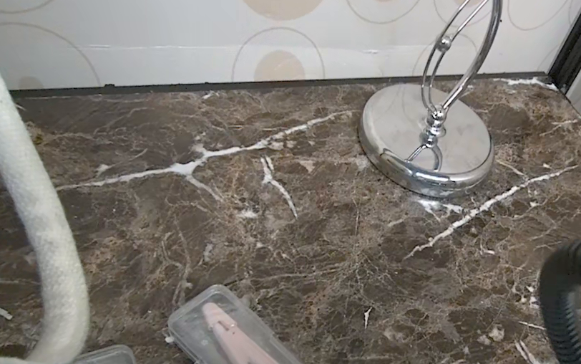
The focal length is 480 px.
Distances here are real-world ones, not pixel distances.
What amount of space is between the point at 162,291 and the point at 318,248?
117mm

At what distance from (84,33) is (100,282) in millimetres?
235

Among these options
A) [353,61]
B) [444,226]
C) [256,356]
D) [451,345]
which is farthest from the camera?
[353,61]

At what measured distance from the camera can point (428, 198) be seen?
0.451 meters

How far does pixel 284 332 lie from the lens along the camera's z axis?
1.125 feet

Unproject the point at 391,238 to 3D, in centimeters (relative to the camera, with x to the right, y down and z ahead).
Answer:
(8.8, 4.6, 41.1)

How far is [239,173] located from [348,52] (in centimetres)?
22.2

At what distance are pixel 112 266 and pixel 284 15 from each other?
0.973ft

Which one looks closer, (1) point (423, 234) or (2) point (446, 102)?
(1) point (423, 234)

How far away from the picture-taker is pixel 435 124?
1.572 ft

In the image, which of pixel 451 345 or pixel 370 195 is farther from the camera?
pixel 370 195

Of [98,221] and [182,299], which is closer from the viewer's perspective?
[182,299]

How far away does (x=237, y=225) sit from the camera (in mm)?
406

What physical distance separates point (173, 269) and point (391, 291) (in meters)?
0.161

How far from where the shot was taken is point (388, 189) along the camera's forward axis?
1.485 feet

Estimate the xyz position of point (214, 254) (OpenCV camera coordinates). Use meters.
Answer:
(-0.054, 0.053, 0.385)

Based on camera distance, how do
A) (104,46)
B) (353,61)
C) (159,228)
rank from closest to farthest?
(159,228), (104,46), (353,61)

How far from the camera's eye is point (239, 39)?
1.783 ft

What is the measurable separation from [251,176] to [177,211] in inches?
2.71

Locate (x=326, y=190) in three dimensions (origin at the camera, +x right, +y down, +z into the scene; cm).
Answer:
(3.5, 0.9, 44.2)

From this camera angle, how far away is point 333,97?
53.8cm

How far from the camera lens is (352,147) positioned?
0.487 m

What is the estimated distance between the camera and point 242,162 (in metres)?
0.454
